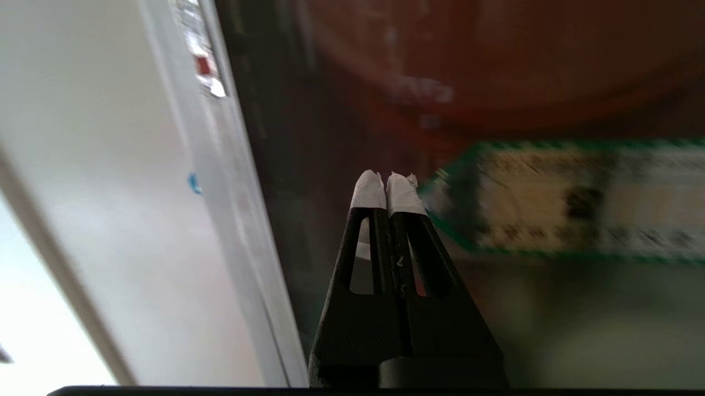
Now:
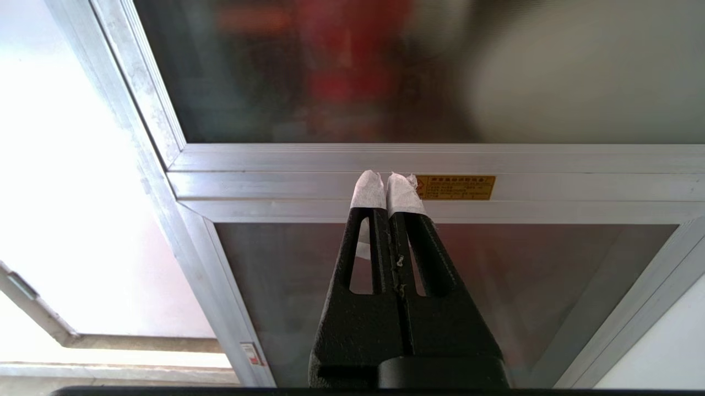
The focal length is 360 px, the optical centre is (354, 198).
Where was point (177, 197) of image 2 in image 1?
out of view
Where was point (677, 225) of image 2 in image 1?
out of view
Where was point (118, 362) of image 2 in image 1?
out of view
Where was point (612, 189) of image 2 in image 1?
out of view
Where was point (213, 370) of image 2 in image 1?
out of view
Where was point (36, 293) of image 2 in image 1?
out of view
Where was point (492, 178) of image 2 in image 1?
out of view
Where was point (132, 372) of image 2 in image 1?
out of view
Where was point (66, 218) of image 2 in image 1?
[201, 367]
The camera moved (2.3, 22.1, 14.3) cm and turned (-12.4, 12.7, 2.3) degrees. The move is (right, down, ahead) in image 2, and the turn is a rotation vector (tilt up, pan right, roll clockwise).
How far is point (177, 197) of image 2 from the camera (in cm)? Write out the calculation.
In image 1: out of view, so can't triangulate
Estimated depth ≈ 41.7 cm
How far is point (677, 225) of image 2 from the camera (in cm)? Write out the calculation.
In image 1: out of view, so can't triangulate
Estimated depth ≈ 41.6 cm
